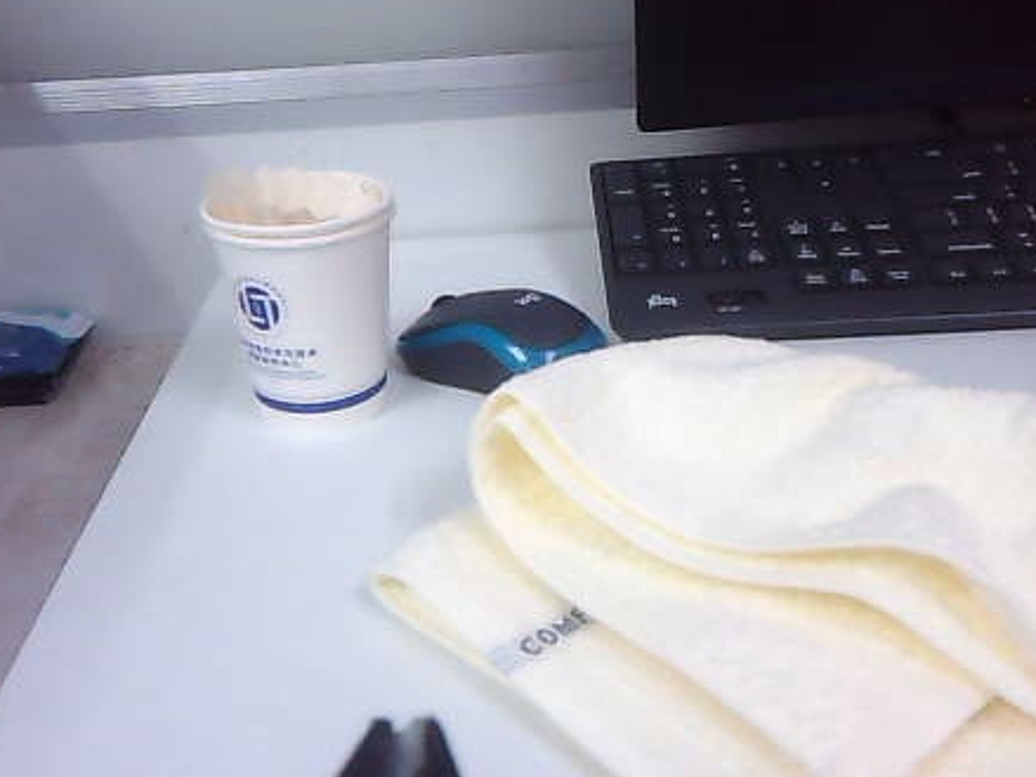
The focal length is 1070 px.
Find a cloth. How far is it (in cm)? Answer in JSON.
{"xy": [848, 596], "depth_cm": 28.7}
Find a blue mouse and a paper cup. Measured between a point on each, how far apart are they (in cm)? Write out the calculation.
Blue mouse: at (496, 336), depth ≈ 44.7 cm
Paper cup: at (303, 291), depth ≈ 39.7 cm
Offset across the image ≈ 7.3 cm
Depth offset = 44.7 - 39.7 = 5.0 cm
Straight-line distance = √(offset across the image² + depth offset²) = √(7.3² + 5.0²) = 8.8 cm
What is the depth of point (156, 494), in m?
0.397
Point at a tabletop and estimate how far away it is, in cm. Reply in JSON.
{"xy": [187, 641], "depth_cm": 32.5}
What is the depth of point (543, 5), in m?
0.617
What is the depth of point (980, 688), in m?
0.272
